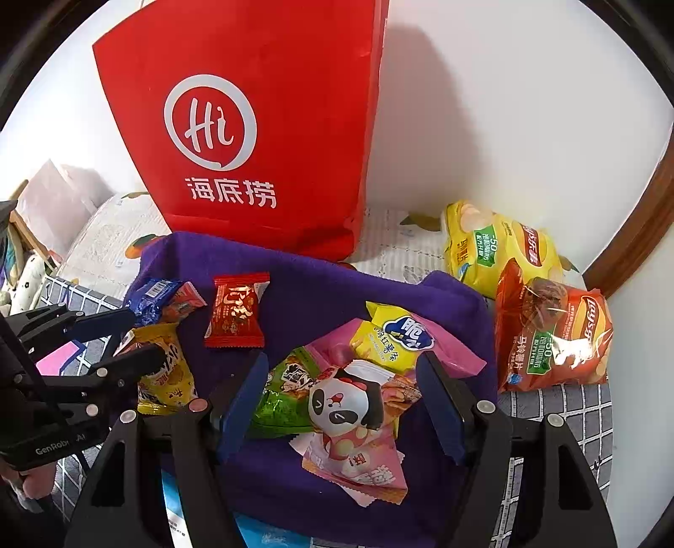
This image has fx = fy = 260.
Operator: What is the depth value of the spot at pixel x=320, y=504 (cm)? Number only.
Robot: 14.3
Operator: Checking: how far is the panda packet @ x=346, y=405 from my camera right now (cm)? Number only.
Robot: 12.1
Operator: Tell me the distance between the camera and the spot at pixel x=358, y=221. [cm] Number only.
Robot: 23.5
Operator: Report the depth value at the spot at pixel x=552, y=361. [cm] Number only.
Robot: 17.5
Operator: How far from the camera would you say the spot at pixel x=339, y=243 is (cm)? Number only.
Robot: 23.7
Operator: Camera-wise, the spot at pixel x=434, y=278 or the spot at pixel x=140, y=219, which is closer?
Robot: spot at pixel x=434, y=278
Operator: Distance of the spot at pixel x=358, y=429 from the lens (cm)? Number only.
Robot: 11.5
